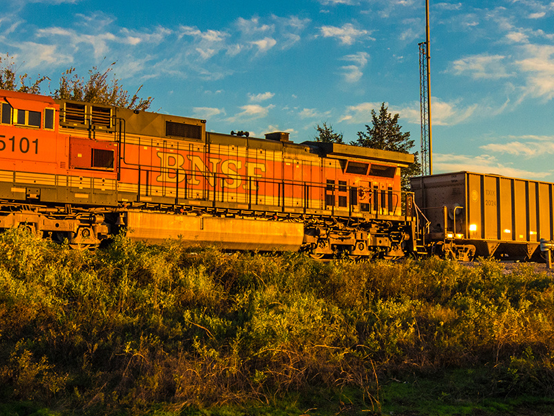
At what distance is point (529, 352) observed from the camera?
11723mm

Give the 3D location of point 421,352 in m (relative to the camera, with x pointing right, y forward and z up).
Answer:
(2.40, 12.03, -2.38)

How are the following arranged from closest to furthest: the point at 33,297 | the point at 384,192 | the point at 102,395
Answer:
the point at 102,395
the point at 33,297
the point at 384,192

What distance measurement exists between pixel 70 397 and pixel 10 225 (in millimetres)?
9007

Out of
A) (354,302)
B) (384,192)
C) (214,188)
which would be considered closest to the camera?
(354,302)

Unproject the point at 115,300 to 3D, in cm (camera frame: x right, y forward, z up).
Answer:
(-267, 1268, -153)

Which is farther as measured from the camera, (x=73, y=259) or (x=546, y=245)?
(x=546, y=245)

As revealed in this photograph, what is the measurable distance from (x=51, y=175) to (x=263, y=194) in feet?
20.0

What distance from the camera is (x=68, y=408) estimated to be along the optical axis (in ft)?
30.5

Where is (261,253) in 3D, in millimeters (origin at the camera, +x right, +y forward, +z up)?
(-356, 19401, -1171)

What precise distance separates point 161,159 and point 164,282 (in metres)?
6.45

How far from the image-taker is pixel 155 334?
452 inches

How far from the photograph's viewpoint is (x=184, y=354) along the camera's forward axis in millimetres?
10310

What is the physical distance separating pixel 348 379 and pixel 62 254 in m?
6.91

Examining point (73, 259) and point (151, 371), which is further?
point (73, 259)

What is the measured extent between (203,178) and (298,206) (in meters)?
3.29

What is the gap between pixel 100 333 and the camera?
1125cm

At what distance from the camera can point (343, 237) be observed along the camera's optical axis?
2298 cm

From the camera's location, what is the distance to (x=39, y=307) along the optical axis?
11.9m

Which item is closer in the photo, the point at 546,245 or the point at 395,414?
the point at 395,414

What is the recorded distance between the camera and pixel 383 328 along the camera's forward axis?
12462 mm

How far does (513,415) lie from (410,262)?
8916 millimetres

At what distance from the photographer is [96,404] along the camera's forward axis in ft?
30.7
